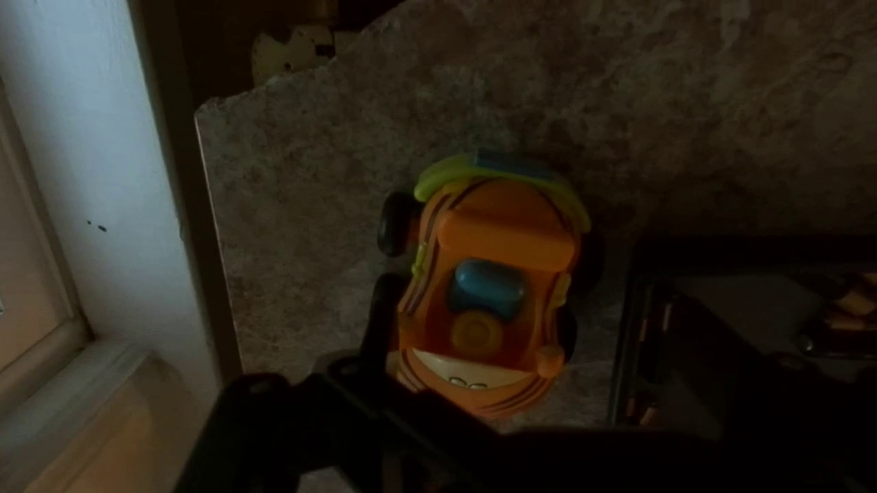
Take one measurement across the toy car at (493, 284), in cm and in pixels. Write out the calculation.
Physical size ≈ 8.5 cm
Edge pixels: (379, 245), (570, 311)
Apparent size = √((570 - 379)² + (311 - 245)²) = 202 px
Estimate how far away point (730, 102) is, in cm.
20.2
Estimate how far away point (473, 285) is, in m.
0.18
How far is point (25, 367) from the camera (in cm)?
30.2
